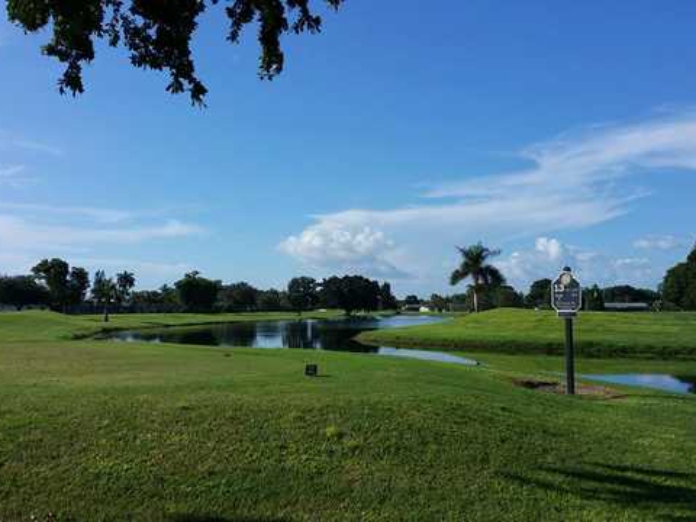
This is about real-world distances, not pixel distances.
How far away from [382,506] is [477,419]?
12.8 ft

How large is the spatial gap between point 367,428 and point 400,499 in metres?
2.24

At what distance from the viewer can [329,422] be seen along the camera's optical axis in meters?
11.9

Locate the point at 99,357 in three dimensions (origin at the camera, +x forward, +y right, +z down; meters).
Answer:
(24.39, -7.64, 2.96)

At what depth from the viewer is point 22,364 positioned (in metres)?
20.7

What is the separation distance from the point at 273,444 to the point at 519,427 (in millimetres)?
4252

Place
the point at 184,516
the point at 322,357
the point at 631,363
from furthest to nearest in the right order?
the point at 631,363 → the point at 322,357 → the point at 184,516

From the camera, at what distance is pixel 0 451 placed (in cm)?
1034

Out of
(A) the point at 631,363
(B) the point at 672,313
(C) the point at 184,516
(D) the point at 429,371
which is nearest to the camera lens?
(C) the point at 184,516

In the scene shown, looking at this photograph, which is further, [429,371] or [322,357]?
[322,357]

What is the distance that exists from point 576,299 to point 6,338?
38556mm

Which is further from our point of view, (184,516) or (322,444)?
(322,444)

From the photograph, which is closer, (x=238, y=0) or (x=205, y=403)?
(x=238, y=0)

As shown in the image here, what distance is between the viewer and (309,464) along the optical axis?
410 inches

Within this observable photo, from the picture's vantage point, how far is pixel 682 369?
39032 millimetres

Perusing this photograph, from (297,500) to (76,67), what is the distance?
5.95 metres

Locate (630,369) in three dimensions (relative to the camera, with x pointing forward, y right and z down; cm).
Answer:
(3804, 1353, 518)

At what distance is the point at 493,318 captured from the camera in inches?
2873

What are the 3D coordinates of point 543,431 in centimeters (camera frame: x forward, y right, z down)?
(1286, 316, 276)

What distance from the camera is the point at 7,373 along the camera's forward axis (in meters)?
17.6

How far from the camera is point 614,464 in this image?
11.4 metres

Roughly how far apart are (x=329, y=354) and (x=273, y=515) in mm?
19874

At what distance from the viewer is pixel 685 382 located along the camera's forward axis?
108 feet
